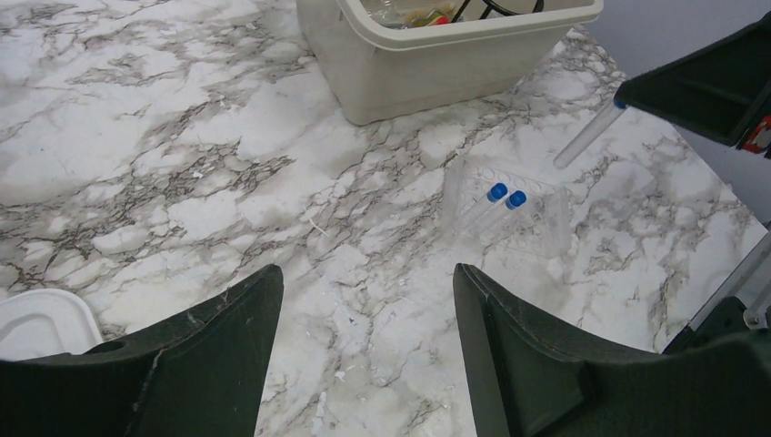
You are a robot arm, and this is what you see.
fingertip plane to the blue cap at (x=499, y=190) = 16 centimetres.
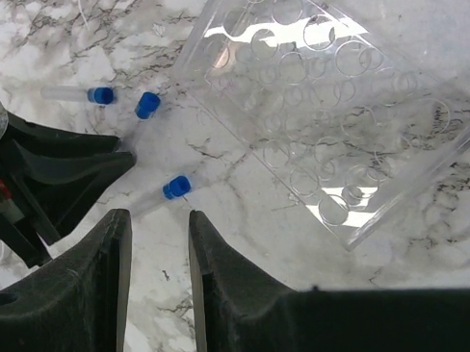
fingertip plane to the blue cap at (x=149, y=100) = 14 centimetres.
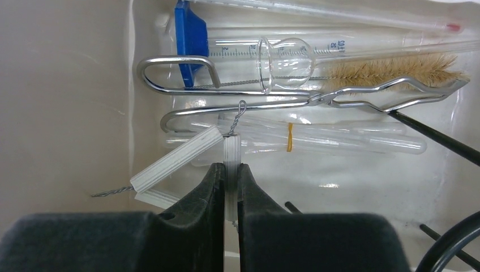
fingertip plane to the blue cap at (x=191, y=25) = 7 centimetres.
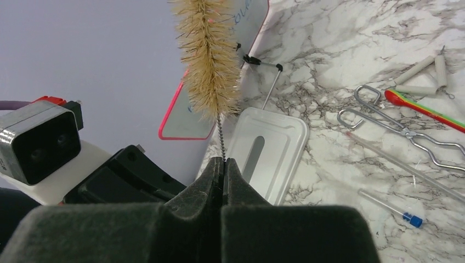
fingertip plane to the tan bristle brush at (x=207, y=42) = 2 centimetres.
